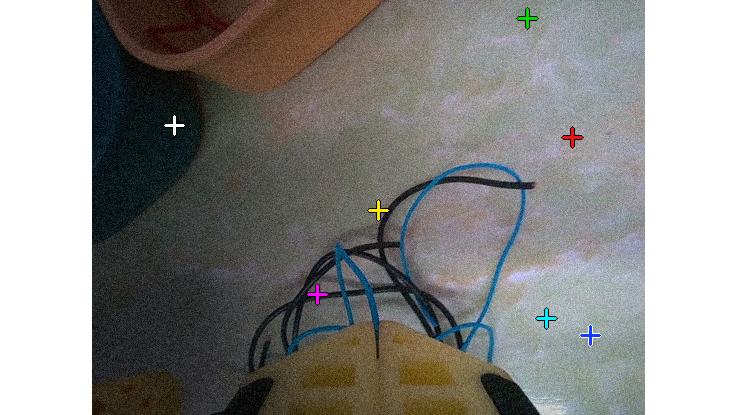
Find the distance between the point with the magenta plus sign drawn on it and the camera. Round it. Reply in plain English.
Approximately 19 cm.

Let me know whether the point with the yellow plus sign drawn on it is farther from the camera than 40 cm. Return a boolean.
False

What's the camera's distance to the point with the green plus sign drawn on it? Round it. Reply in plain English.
17 cm.

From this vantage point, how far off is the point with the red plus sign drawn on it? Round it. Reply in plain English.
16 cm.

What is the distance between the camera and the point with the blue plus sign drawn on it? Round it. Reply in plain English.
The camera is 15 cm from the point with the blue plus sign drawn on it.

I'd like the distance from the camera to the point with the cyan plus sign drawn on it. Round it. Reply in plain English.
Approximately 16 cm.

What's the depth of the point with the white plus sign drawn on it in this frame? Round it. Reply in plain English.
Roughly 19 cm from the viewpoint.

